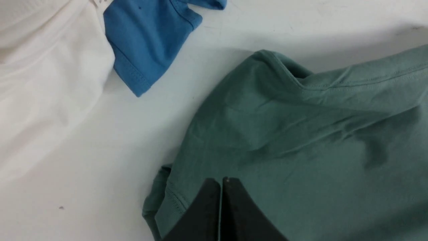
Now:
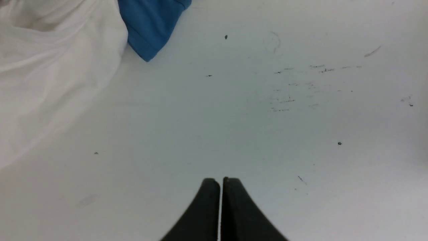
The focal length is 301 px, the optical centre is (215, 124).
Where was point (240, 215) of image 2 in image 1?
on the gripper
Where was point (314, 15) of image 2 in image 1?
[350, 51]
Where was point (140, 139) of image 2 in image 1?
[121, 192]
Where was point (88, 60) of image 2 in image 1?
[58, 90]
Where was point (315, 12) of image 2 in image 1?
[351, 46]
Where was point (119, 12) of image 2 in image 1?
[104, 32]
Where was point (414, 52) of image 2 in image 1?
out of view
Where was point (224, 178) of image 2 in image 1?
on the gripper
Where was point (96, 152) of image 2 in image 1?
[61, 207]
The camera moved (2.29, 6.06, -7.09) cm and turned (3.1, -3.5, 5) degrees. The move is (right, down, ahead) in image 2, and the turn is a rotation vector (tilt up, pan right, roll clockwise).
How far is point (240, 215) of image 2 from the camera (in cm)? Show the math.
Match in image 1: it moves with the camera, so can't triangulate
Depth ≈ 8.6 cm
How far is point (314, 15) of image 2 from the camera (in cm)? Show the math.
Match in image 1: (350, 51)
Lens distortion: small
Without the rotation = (350, 51) rotated by (-3.1, 3.5, -5) degrees = (364, 54)
Shift in x = 364 − 314 = 50 px
Pixels from centre = 364 − 215 = 149 px
Depth = (focal length × move right − pixels from centre × move ahead) / shift = (301 × 2.29 − 149 × (-7.09)) / 50 = (689.29 − (-1056.41)) / 50 = 1745.7 / 50 = 34.9 cm
